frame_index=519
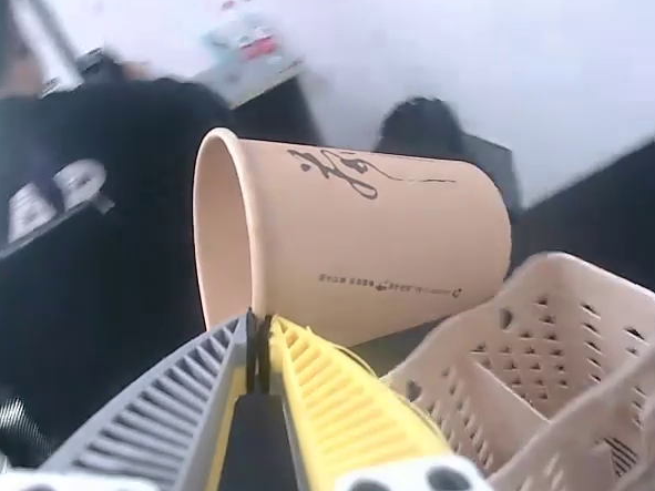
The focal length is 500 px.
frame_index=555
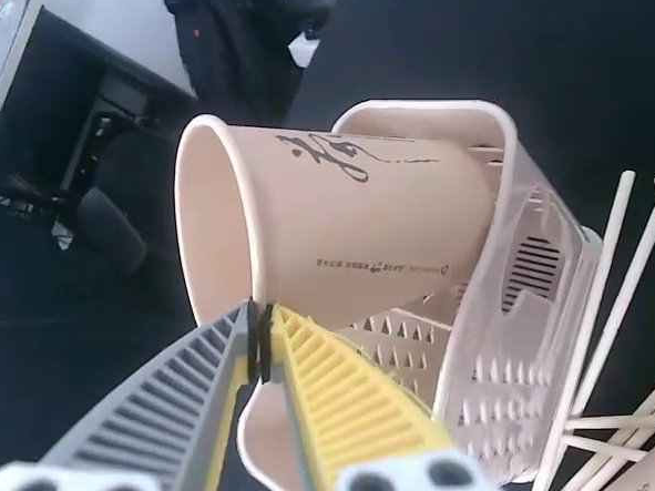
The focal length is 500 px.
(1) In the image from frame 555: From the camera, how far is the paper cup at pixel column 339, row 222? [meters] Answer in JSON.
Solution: {"answer_m": 0.15}
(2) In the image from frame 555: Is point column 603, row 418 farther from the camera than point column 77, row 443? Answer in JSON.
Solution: {"answer": true}
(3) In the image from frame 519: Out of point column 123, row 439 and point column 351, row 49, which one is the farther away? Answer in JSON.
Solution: {"answer": "point column 351, row 49"}
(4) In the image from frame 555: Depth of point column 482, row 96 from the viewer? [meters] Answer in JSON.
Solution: {"answer_m": 0.37}
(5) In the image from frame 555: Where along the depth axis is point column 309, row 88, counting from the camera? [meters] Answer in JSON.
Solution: {"answer_m": 0.50}
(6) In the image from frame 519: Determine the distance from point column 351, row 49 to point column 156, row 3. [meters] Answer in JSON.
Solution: {"answer_m": 0.69}
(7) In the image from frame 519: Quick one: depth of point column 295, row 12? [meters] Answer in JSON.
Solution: {"answer_m": 1.42}
